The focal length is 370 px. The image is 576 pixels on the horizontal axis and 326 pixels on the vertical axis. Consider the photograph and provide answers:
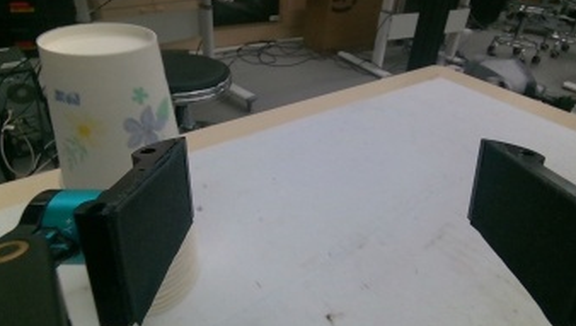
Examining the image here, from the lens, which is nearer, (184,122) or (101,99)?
(101,99)

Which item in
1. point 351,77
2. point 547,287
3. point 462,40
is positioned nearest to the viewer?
point 547,287

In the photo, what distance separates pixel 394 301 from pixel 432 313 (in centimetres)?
2.7

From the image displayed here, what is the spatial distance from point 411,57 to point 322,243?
1.32 metres

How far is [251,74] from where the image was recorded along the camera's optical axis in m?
2.30

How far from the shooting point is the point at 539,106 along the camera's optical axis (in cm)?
61.9

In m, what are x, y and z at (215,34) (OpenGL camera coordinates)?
(-0.512, 0.907, -2.615)

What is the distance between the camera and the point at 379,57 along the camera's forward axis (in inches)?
91.96

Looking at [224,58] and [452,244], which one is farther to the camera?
[224,58]

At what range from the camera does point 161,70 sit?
192mm

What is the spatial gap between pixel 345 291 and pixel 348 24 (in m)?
2.59

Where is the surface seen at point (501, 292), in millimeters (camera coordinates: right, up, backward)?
(167, -101, -284)

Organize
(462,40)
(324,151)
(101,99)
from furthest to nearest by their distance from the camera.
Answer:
(462,40), (324,151), (101,99)

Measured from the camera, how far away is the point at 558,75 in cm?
253.6

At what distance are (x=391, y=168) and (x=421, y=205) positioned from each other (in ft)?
0.21

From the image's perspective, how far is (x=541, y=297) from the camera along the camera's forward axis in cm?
7.7

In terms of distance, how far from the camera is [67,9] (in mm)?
2240

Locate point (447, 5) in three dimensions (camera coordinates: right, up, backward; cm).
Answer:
(58.6, 57.7, -132.7)

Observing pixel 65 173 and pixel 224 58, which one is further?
pixel 224 58

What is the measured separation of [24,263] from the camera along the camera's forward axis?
60 millimetres

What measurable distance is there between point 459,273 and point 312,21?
2.61 m

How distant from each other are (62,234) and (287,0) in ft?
9.76

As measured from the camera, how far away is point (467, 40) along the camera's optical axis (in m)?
3.19
